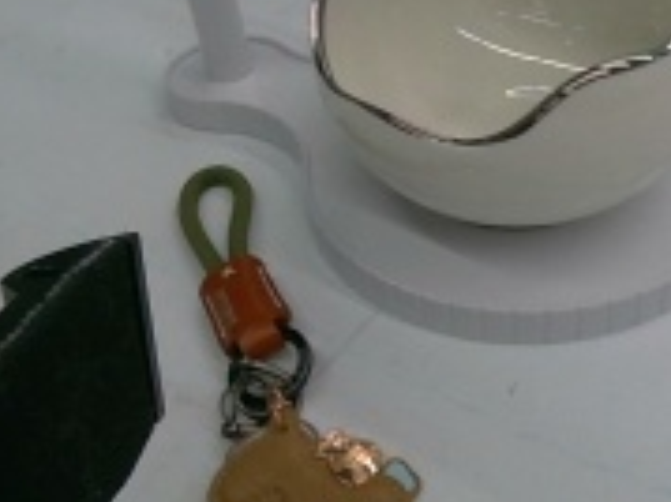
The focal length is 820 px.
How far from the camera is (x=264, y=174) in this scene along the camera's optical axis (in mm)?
338

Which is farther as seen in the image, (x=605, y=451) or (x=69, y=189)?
(x=69, y=189)

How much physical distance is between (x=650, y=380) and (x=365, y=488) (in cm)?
9.1

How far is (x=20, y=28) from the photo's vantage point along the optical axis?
46.2cm

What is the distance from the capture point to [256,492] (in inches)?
8.98

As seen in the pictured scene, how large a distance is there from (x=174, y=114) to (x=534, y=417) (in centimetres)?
21.9

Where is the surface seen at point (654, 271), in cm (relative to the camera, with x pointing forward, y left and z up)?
(25.1, -10.2, -0.7)

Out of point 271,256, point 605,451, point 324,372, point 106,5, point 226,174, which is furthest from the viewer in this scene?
point 106,5

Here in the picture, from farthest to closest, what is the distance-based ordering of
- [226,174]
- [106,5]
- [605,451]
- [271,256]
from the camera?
[106,5]
[226,174]
[271,256]
[605,451]

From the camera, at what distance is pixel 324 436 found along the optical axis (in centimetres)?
23.8

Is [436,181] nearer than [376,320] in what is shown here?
Yes

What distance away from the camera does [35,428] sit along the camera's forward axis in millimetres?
72

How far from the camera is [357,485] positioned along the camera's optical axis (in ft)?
0.74

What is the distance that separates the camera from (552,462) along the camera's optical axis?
224 mm

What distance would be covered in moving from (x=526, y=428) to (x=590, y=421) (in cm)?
1.9

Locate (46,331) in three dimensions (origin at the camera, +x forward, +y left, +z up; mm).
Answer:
(74, 24, -7)

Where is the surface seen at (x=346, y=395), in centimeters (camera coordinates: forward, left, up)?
(25.3, -0.4, -4.4)

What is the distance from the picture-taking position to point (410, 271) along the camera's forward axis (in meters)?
0.27

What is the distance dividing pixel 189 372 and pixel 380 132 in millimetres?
99

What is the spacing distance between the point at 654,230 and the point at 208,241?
0.16 m

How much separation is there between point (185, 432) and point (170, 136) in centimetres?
15.7

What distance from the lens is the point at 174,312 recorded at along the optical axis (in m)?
0.29

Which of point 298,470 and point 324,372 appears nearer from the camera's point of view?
point 298,470
